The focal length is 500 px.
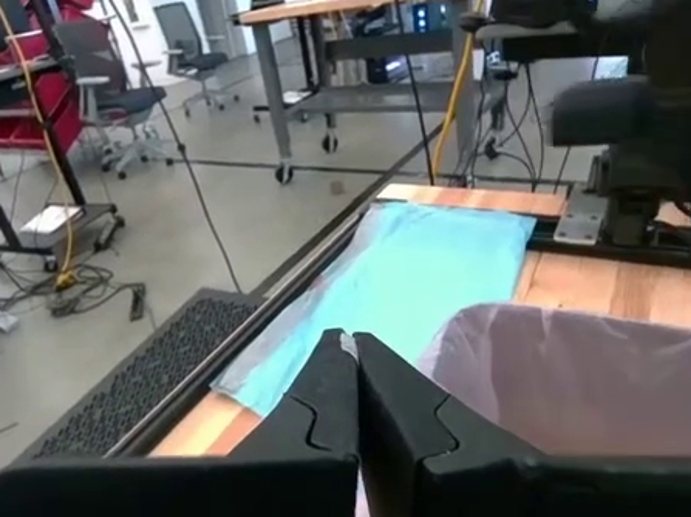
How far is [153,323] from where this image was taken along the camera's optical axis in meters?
2.108

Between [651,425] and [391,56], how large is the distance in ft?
10.637

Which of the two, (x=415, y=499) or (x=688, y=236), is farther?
(x=688, y=236)

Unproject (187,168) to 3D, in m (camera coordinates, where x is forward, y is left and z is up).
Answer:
(3.794, 1.219, 0.690)

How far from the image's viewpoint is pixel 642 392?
22.1cm

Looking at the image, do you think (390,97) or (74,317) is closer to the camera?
(74,317)

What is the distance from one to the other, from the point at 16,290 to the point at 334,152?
2200mm

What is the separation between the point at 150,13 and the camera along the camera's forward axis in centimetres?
500.7

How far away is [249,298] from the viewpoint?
1.056 m

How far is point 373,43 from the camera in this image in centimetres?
317.6

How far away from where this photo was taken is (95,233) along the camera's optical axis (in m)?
2.901

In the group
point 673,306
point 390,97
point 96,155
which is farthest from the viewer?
point 96,155

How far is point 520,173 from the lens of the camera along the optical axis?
9.169 feet

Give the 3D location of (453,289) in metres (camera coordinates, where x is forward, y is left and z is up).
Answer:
(0.637, -0.134, -0.039)

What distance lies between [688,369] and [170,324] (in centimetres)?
96.1

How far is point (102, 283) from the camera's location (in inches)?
98.05

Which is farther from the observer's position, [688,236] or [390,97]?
[390,97]

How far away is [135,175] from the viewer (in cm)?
386.8

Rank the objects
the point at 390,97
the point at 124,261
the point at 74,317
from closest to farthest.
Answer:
the point at 74,317 < the point at 124,261 < the point at 390,97

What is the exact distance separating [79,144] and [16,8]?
178.9cm

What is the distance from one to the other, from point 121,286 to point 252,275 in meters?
0.699

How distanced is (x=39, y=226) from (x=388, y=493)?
3.287 metres

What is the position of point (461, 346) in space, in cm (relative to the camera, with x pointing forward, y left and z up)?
(24.7, -5.6, -4.3)
